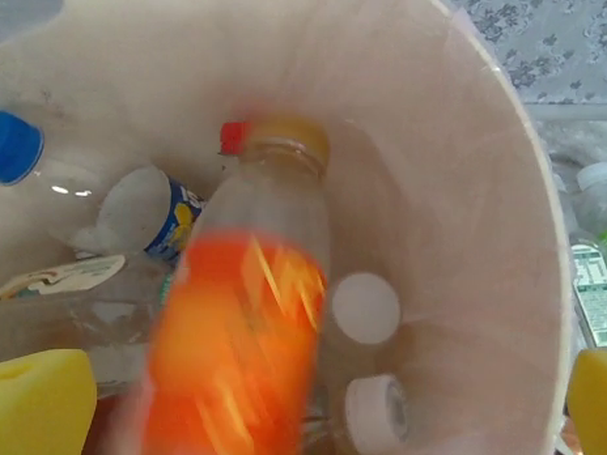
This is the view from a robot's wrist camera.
The blue cap: left or right of the hand?
(A) right
(B) left
Answer:
(B)
Fingers closer to the bin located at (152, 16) or the bottle located at (97, 195)?
(A) the bin
(B) the bottle
Answer:
(A)
How far away along the pointing direction is the blue cap from the gripper fingertips?
(A) 3.2 inches
(B) 5.6 inches
(C) 1.9 inches
(D) 1.1 inches
Answer:
(B)
